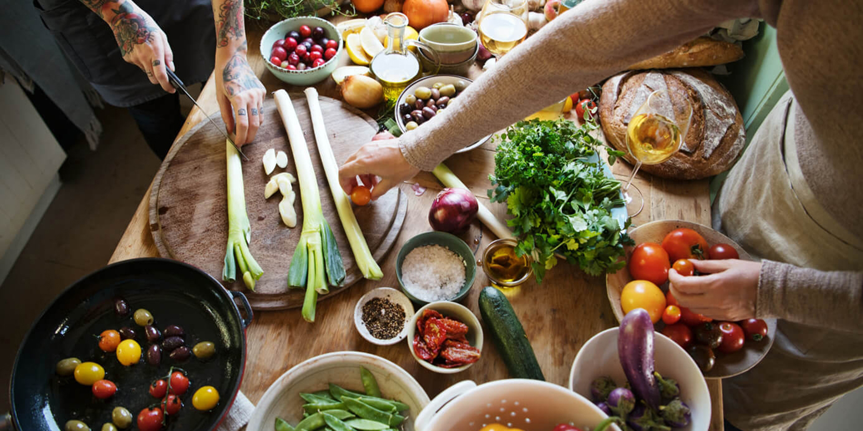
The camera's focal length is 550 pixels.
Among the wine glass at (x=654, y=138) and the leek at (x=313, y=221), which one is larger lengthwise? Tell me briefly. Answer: the leek
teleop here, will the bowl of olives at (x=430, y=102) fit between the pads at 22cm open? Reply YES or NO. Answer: YES.
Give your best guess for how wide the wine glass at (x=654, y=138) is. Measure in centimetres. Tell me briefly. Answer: Close to 9.2cm.
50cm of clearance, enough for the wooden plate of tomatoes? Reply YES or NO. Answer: YES.
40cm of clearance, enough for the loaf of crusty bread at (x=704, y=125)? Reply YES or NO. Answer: YES.
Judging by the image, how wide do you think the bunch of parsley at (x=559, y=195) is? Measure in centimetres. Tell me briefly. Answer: Somewhere near 21.2cm.
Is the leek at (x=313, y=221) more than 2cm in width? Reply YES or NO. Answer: YES.
